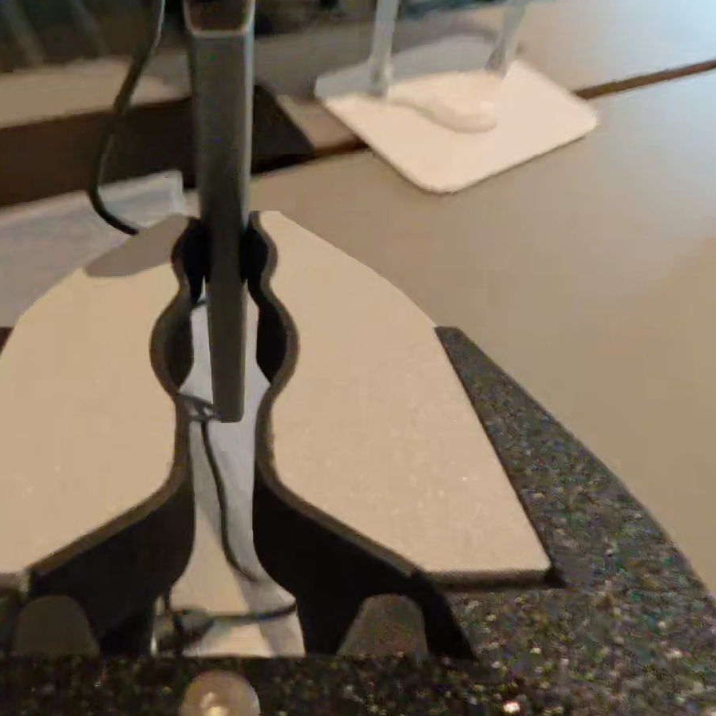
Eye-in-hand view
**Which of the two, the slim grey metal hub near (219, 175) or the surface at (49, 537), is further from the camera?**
The slim grey metal hub near (219, 175).

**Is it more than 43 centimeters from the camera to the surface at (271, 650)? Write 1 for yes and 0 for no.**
0

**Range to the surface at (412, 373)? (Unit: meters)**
0.090 meters.

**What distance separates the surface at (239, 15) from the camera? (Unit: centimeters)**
8.5 centimeters.

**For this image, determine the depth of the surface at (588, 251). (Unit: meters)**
0.513 meters.

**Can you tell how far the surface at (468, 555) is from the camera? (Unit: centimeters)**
7.1 centimeters.

